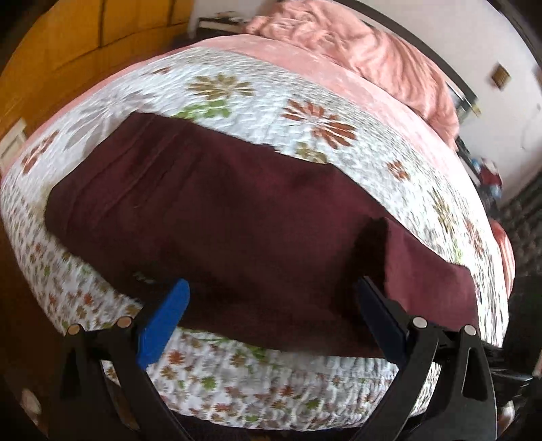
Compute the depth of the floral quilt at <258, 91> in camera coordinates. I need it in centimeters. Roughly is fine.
Approximately 36 centimeters.

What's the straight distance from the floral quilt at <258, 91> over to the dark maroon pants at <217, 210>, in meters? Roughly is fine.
Estimated: 0.31 meters.

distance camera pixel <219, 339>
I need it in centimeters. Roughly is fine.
It's roughly 15 centimeters from the lens.

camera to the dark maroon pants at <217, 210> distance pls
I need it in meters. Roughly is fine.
The dark maroon pants at <217, 210> sits about 0.19 meters away.

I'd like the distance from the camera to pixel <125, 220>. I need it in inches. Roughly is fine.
It's roughly 6 inches from the lens.

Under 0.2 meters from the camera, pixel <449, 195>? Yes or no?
No.

